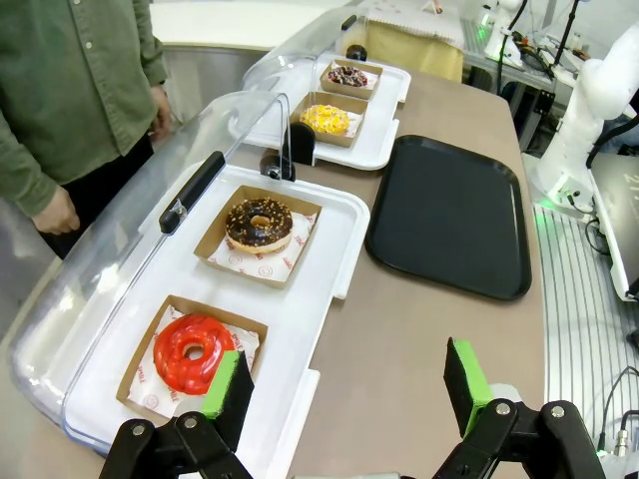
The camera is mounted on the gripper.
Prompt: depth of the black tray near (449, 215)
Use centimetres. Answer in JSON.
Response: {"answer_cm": 57.3}

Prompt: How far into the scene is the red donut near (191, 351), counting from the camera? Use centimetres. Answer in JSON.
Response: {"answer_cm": 36.7}

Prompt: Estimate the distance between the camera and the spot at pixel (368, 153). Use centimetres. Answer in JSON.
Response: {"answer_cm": 64.7}

